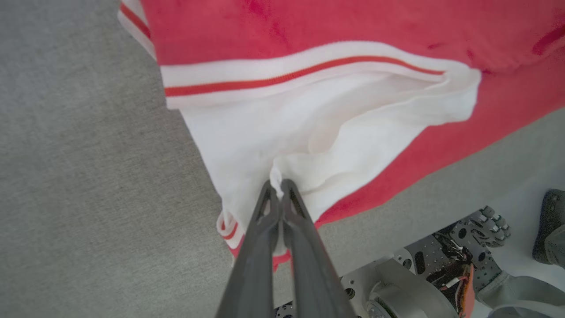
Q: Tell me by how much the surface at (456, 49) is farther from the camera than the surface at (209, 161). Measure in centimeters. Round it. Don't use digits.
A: Three centimetres
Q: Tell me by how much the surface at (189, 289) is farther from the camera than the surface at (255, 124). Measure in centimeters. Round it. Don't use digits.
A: Three centimetres
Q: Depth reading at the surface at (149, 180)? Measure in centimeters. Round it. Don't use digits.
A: Fourteen centimetres
